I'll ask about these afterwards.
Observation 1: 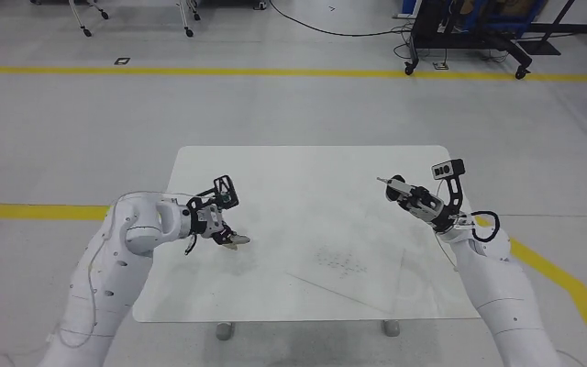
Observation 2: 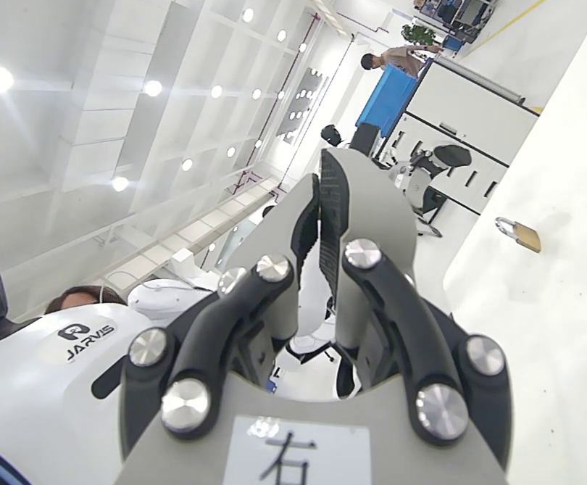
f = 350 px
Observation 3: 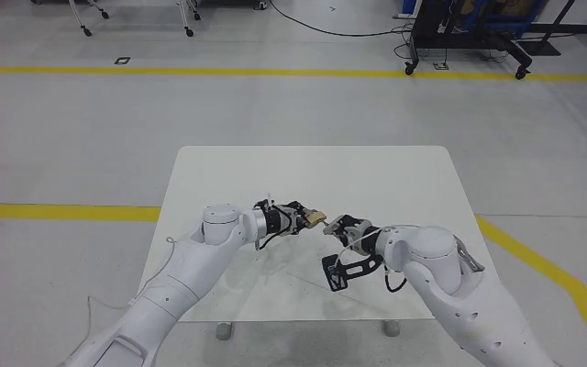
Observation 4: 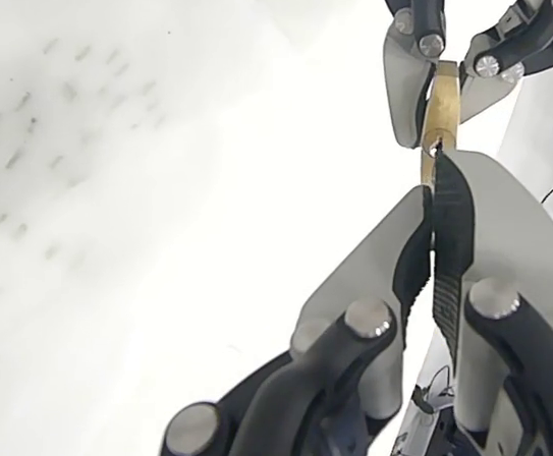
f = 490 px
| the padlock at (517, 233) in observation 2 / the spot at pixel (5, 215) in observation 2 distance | 4.73 m |
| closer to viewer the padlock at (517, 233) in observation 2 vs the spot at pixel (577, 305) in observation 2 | the spot at pixel (577, 305) in observation 2 |
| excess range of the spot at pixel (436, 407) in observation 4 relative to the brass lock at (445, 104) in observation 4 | 2.03 m |
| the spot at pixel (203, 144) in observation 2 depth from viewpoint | 6.08 m |
